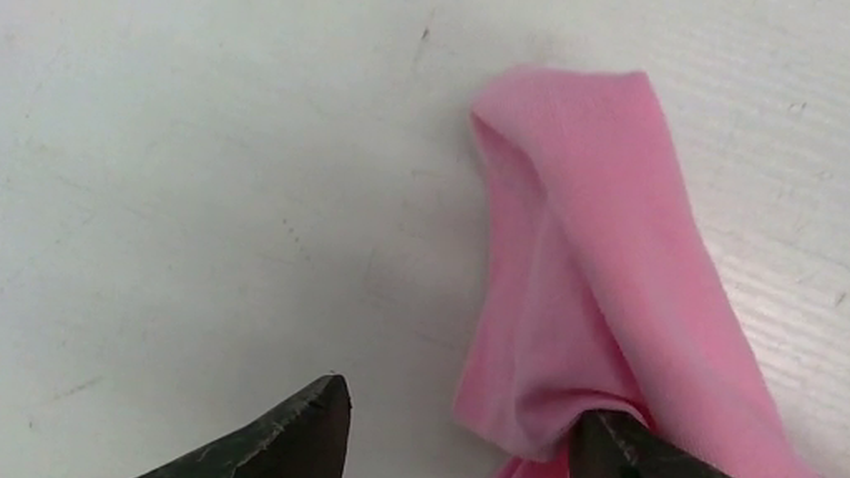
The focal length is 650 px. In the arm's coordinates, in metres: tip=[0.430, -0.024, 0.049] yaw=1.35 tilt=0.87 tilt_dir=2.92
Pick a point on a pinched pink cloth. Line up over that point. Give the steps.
Pinched pink cloth: at (606, 316)
Spot straight below the gripper: (458, 380)
Error right in the picture ≈ 0.035 m
Error up in the picture ≈ 0.018 m
Picture right, in the arm's axes = (cos(yaw), sin(yaw)) = (cos(1.35), sin(1.35)) = (0.219, 0.976)
Picture up, in the arm's axes = (-sin(yaw), cos(yaw)) = (-0.976, 0.219)
Move = error right * picture right + error up * picture up = 0.035 * (0.219, 0.976) + 0.018 * (-0.976, 0.219) = (-0.010, 0.038) m
New position = tip + move = (0.430, -0.024) + (-0.010, 0.038) = (0.420, 0.014) m
Length of the move = sqrt((-0.010)^2 + 0.038^2) = 0.039 m
Lined up to begin with (within 0.02 m)? 0.039 >= 0.02, so no
